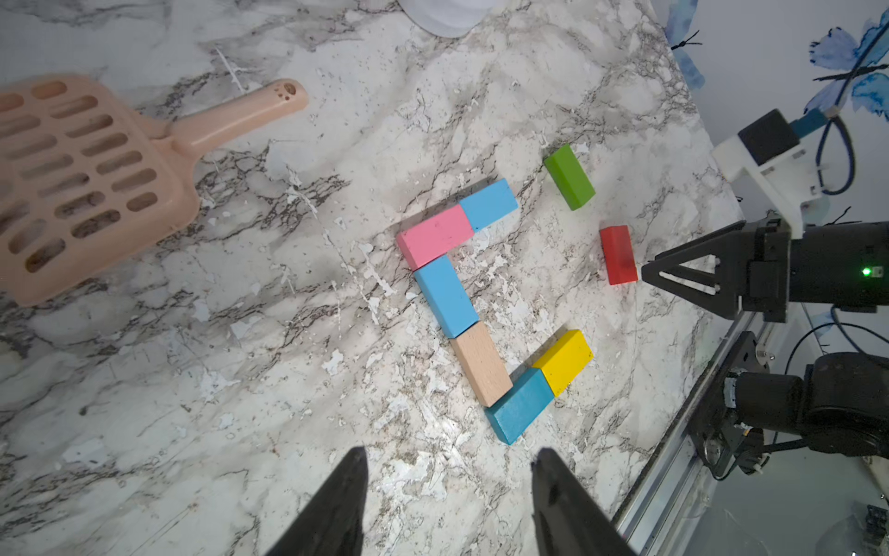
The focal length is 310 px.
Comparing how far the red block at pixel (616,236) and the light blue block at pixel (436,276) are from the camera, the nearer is the light blue block.
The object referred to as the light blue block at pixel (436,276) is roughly 5.8 cm long.
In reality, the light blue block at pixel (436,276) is 3.0 cm wide.
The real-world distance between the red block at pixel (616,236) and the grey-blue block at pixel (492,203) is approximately 15.9 cm.
